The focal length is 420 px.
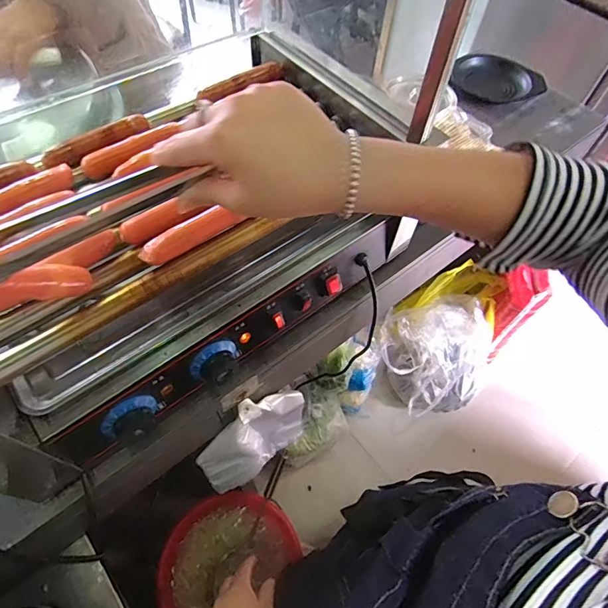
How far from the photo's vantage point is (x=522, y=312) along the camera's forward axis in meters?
1.224

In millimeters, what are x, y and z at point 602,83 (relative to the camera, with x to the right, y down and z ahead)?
(928, -685, 1303)

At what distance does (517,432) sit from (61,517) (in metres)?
1.335

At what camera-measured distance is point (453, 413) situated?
1.373m

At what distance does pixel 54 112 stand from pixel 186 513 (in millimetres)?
882

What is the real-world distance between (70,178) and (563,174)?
1.499 ft

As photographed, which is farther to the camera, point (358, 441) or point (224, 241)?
point (358, 441)

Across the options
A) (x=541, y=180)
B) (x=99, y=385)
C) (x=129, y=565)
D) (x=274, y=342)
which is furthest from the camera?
(x=129, y=565)

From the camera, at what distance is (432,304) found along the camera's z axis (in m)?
1.268

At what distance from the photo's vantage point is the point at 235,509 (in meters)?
1.047

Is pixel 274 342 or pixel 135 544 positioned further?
pixel 135 544

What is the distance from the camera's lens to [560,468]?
1339 millimetres

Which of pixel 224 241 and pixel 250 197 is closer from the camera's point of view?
pixel 250 197

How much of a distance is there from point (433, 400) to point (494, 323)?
302mm

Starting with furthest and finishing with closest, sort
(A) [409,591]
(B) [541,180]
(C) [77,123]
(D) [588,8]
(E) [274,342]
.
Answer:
(D) [588,8], (C) [77,123], (E) [274,342], (B) [541,180], (A) [409,591]

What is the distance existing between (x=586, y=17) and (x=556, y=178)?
4.584 feet

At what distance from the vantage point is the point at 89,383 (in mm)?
418

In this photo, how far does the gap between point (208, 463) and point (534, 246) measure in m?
0.561

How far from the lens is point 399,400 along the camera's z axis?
1392 mm

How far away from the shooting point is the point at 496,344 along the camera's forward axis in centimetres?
141.0

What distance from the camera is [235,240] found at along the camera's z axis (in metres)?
0.426

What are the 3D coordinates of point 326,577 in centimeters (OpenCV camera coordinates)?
(2.1, 26.4, 40.4)

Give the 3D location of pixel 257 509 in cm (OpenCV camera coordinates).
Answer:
(-11.2, 49.2, 100.2)
